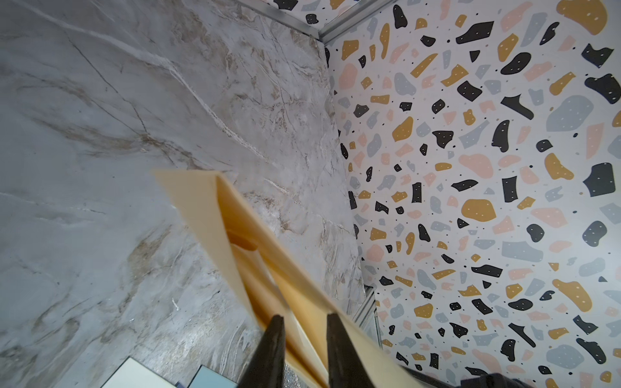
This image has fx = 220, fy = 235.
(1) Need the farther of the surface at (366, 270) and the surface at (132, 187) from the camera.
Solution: The surface at (366, 270)
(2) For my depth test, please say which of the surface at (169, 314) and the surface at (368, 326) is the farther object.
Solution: The surface at (368, 326)
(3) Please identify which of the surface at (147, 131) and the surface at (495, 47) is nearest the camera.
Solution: The surface at (147, 131)
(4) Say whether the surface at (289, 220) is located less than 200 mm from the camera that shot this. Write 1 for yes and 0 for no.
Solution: 0
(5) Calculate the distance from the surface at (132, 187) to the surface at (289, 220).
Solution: 256 mm
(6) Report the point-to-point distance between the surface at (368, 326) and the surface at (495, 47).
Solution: 723 mm
